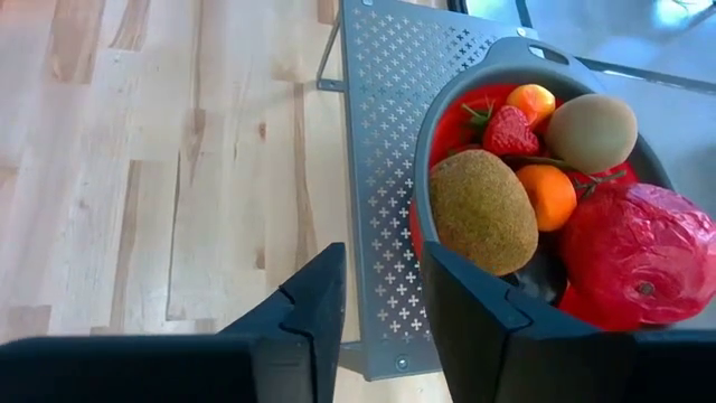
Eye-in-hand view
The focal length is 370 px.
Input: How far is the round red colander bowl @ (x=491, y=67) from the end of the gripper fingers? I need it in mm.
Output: About 179 mm
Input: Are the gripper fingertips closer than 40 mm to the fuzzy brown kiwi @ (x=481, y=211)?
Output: No
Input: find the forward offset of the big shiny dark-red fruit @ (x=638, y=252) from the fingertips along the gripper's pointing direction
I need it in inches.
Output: About 2.7 in
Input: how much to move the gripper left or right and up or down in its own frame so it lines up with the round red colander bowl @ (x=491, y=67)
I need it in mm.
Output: 76 mm to the right, 53 mm up
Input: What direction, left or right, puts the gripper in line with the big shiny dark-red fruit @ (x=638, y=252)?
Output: Right
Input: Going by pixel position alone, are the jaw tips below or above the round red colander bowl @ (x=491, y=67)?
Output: Below
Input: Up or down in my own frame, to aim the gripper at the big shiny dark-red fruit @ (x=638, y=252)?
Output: Down
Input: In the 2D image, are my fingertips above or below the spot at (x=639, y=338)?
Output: Above
